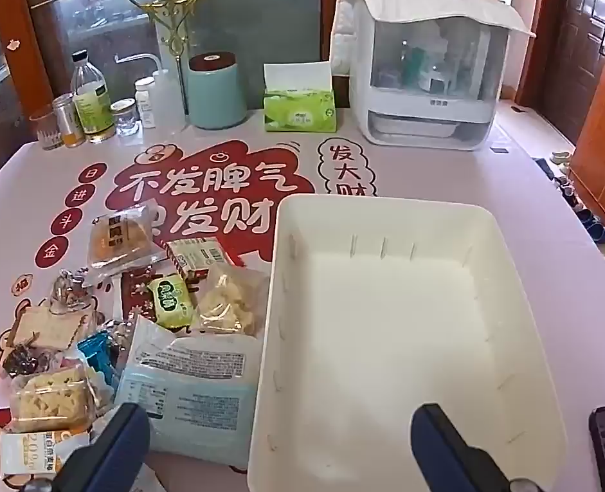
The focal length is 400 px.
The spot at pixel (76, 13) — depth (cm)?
60.3 centimeters
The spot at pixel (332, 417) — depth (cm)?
32.8 centimeters
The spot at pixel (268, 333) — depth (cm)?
29.9 centimeters
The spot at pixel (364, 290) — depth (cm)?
43.4 centimeters
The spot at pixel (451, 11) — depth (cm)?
49.0 centimeters
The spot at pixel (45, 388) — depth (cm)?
30.6 centimeters
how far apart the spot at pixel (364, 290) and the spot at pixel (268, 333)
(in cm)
16.7 centimeters
